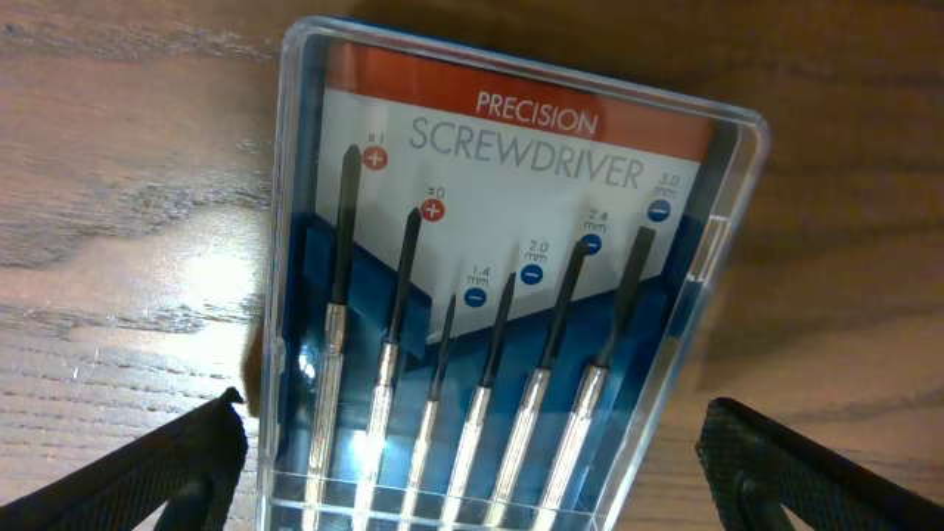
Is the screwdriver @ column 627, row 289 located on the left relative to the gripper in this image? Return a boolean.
false

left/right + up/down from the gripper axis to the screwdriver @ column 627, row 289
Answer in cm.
3.0 cm right and 3.0 cm up

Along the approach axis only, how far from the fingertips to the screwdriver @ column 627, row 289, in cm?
0.7 cm

